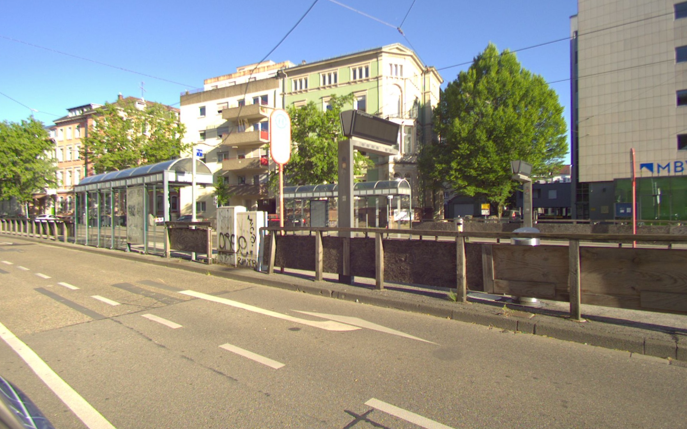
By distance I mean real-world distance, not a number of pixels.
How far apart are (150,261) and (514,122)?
84.5ft

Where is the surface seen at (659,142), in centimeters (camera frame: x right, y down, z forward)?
(2462, -547, 3137)

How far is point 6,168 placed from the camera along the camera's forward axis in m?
51.2

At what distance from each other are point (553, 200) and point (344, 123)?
223ft

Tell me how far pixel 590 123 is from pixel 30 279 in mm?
39229

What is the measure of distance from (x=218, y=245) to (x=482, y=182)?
31.3 m

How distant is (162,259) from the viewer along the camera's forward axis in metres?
11.1

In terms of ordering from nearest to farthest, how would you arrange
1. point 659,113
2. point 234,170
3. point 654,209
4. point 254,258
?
point 254,258 < point 654,209 < point 659,113 < point 234,170

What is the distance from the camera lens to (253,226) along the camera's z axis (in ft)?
29.0

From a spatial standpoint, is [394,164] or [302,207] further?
[302,207]

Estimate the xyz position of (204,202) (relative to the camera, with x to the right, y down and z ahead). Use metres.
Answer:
(-16.32, -1.34, 45.08)

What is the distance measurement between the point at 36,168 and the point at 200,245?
187 feet

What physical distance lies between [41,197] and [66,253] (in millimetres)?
60111

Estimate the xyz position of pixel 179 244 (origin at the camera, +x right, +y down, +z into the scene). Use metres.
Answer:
(-4.71, 0.84, 10.96)

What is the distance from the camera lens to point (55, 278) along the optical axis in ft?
29.0

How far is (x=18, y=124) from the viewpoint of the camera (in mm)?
54163

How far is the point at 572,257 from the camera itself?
491 centimetres

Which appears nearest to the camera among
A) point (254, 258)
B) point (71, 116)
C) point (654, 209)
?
point (254, 258)

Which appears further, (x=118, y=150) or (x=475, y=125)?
(x=118, y=150)

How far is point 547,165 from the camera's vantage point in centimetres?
3259

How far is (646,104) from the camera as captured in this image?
31.9 meters

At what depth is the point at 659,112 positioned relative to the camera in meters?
31.3
